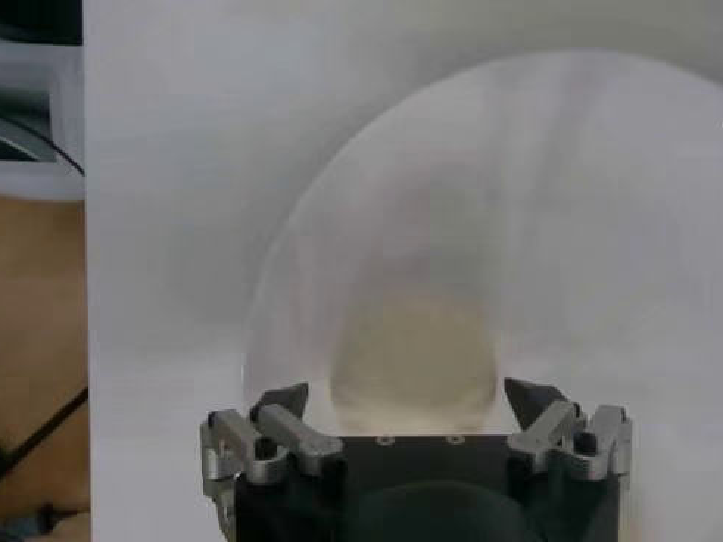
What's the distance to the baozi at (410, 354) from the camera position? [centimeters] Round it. 24 centimeters
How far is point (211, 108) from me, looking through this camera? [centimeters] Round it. 24 centimeters
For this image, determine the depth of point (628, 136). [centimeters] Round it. 23 centimeters
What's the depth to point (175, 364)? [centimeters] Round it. 25 centimeters
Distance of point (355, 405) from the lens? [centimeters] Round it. 24 centimeters
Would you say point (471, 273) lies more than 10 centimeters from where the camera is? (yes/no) yes
